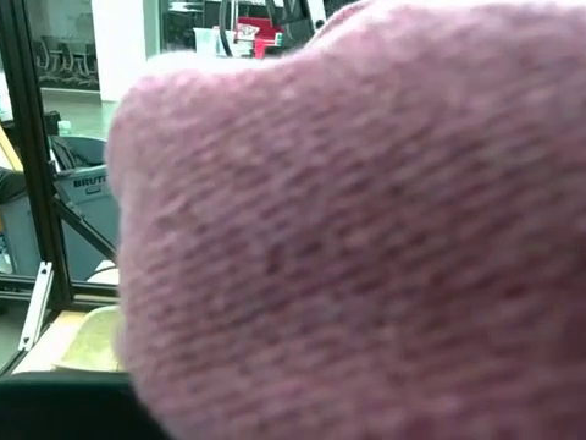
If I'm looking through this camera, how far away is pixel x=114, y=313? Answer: 2.2 feet
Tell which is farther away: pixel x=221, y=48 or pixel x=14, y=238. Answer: pixel x=221, y=48
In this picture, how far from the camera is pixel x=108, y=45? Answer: 16.1 feet
